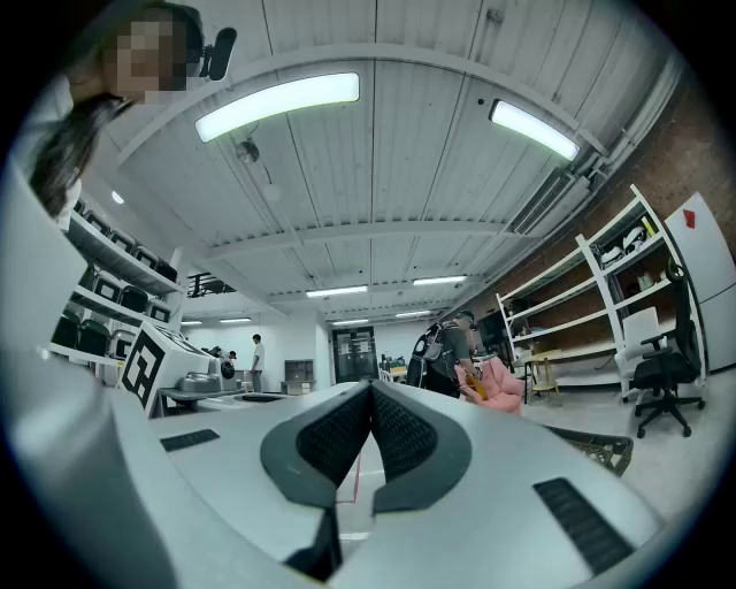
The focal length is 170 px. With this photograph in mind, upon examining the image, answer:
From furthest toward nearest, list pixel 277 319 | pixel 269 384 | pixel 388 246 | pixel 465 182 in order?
pixel 277 319, pixel 269 384, pixel 388 246, pixel 465 182

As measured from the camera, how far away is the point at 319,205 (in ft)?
6.622

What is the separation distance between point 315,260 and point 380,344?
3.328m

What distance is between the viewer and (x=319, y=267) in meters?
3.339

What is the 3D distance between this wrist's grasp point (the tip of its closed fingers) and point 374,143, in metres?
1.969

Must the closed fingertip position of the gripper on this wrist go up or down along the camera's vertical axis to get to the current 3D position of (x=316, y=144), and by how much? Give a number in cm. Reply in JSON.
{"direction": "up", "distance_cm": 147.9}

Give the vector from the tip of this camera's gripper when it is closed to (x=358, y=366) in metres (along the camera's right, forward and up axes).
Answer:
(-0.436, 4.930, -2.199)

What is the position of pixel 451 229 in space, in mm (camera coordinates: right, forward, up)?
(1175, 2372, 947)

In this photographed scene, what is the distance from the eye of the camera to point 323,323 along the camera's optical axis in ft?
17.785

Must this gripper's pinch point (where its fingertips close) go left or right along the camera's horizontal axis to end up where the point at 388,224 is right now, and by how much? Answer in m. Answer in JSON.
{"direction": "right", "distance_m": 0.227}

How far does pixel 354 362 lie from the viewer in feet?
16.671

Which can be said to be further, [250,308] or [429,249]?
[250,308]

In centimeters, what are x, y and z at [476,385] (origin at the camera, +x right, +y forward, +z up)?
(124.2, 174.0, -111.5)

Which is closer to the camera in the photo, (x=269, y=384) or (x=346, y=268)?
(x=346, y=268)

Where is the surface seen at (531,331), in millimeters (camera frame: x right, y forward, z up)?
(2929, 2477, -720)

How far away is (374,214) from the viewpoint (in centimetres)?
226.8

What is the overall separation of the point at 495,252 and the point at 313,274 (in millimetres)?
4020

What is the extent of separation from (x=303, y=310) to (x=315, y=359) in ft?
4.970

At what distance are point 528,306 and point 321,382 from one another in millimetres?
5296

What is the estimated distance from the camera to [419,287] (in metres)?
4.530

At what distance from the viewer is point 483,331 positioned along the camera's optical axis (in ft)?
13.529

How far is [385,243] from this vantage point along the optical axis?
9.436 feet

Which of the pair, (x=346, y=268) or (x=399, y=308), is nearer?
(x=346, y=268)

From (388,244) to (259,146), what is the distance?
2274 mm

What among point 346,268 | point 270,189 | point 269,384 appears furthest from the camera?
point 269,384

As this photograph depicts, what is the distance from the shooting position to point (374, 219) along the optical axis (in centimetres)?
235.6

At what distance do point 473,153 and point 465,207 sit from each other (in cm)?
86.1
